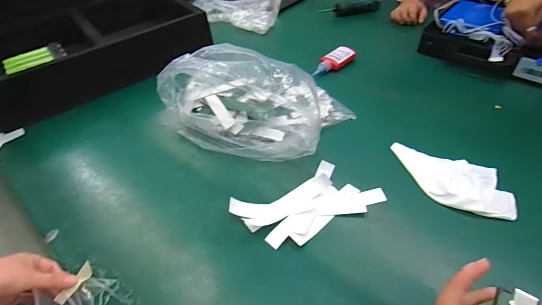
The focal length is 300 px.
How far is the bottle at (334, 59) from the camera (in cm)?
79.9
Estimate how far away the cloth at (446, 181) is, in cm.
52.1
